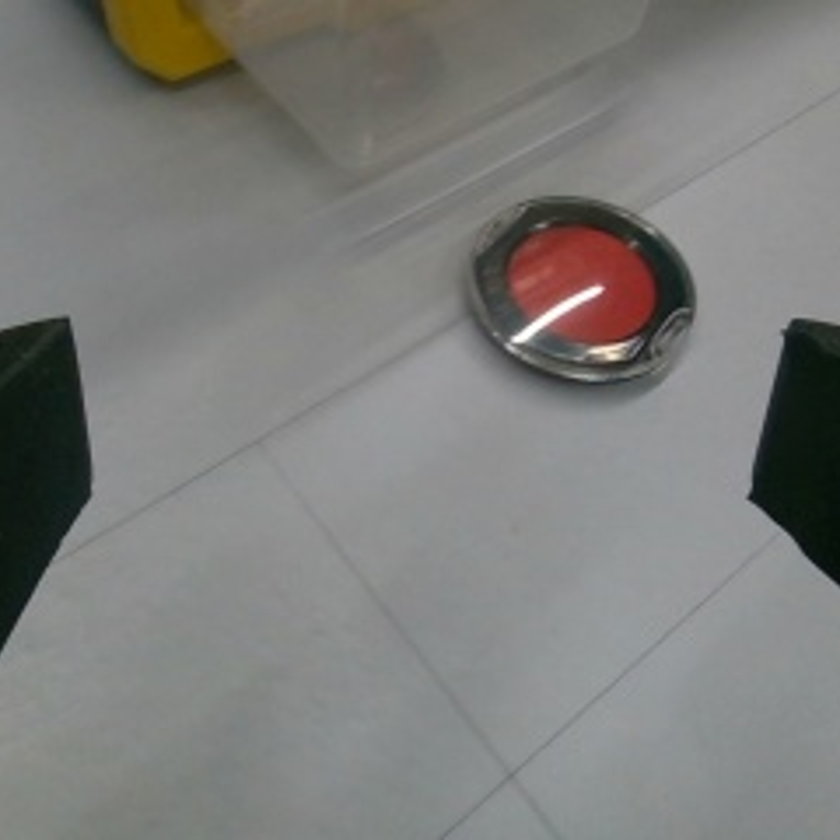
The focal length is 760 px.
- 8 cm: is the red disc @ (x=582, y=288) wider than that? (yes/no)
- No
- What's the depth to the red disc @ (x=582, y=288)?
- ~20.5 cm
